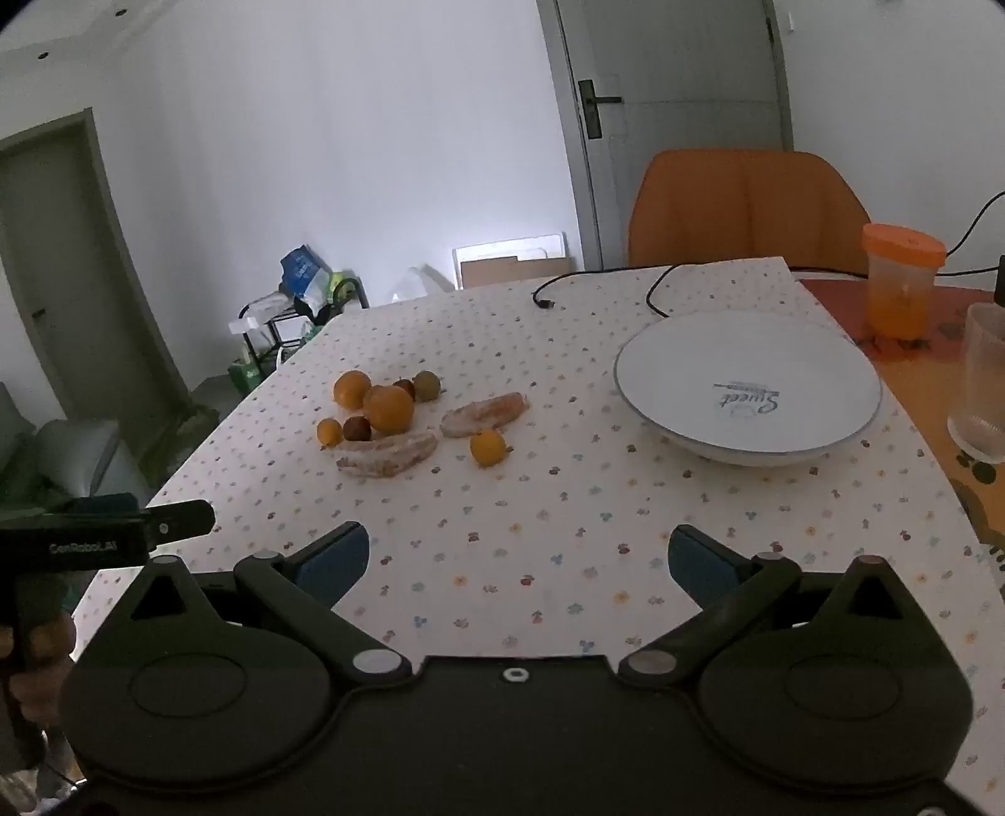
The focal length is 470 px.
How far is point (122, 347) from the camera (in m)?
1.909
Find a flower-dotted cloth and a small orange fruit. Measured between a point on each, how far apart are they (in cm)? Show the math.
Flower-dotted cloth: at (539, 553), depth ≈ 25.9 cm
Small orange fruit: at (350, 389), depth ≈ 42.7 cm
Offset in the image plane ≈ 20.0 cm
Depth offset = 42.7 - 25.9 = 16.8 cm
Total distance = √(offset in the image plane² + depth offset²) = √(20.0² + 16.8²) = 26.1 cm
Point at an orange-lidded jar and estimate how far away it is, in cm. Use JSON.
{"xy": [905, 259], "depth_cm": 31.8}
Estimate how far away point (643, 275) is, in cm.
59.6
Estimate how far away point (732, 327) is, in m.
0.379
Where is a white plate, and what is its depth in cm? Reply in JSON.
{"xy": [759, 389], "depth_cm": 33.7}
